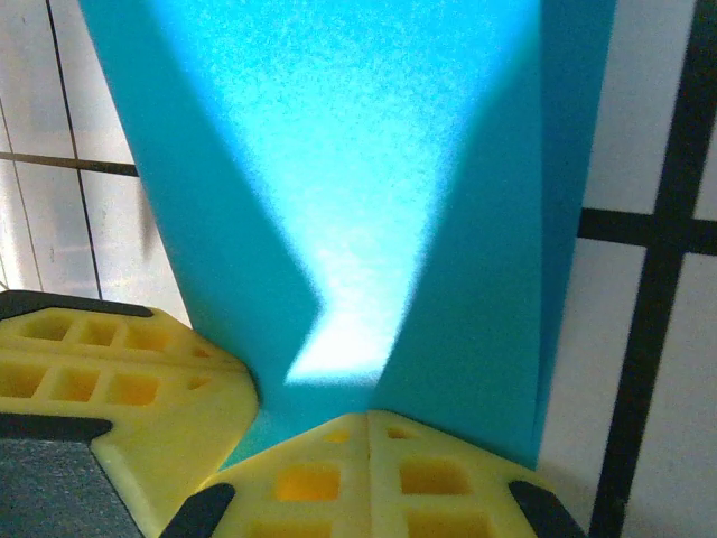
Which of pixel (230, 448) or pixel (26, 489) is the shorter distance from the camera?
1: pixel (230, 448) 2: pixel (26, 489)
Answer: 2
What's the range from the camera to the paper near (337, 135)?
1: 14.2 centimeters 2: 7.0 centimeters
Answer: 2
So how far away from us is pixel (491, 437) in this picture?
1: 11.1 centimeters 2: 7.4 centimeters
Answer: 2
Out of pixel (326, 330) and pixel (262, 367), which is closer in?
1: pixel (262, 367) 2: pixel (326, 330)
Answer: 2
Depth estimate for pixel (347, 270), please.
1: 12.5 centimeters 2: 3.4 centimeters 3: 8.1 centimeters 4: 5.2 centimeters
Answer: 3
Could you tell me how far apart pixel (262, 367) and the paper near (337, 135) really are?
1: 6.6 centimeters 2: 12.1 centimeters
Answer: 1
